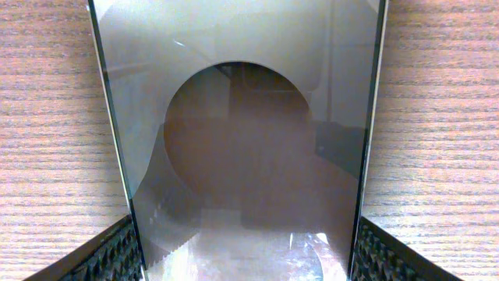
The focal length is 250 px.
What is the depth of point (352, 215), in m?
0.09
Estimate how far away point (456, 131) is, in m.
0.08
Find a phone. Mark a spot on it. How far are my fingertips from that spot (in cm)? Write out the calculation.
Where the fingertips would meet: pixel (248, 230), depth ≈ 9.5 cm
Phone: pixel (239, 77), depth ≈ 7.2 cm
Forward = object depth − fingertip depth = 7.2 − 9.5 = -2.3 cm
Right of the fingertips ≈ -0.2 cm
Down from the fingertips ≈ -5.1 cm
Distance = √(forward² + right² + down²) = √((-2.3)² + (-0.2)² + (-5.1)²) = 5.6 cm
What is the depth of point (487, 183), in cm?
8.9
